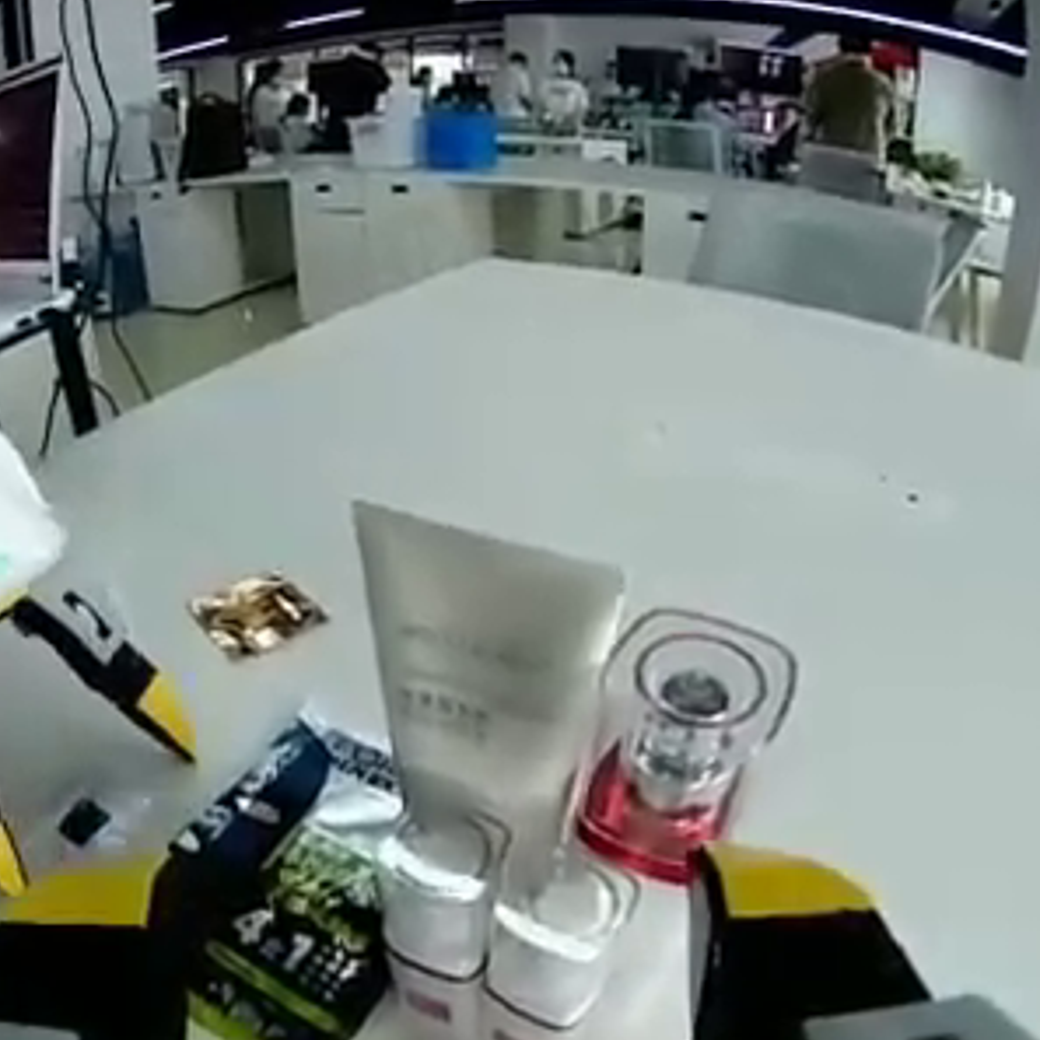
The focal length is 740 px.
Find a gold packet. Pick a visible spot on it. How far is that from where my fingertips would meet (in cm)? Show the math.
Where the fingertips would meet: pixel (502, 833), depth: about 12.8 cm
Gold packet: pixel (253, 611), depth: about 42.3 cm
Forward = object depth - fingertip depth = 42.3 - 12.8 = 29.5 cm
Right of the fingertips: about -12.2 cm
Down from the fingertips: about -0.9 cm
Distance = sqrt(forward^2 + right^2 + down^2) = sqrt(29.5^2 + (-12.2)^2 + (-0.9)^2) = 31.9 cm
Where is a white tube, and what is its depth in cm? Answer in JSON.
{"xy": [474, 653], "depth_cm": 15.4}
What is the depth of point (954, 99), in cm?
354.2
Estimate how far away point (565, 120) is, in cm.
435.6
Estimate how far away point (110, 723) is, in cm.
34.6
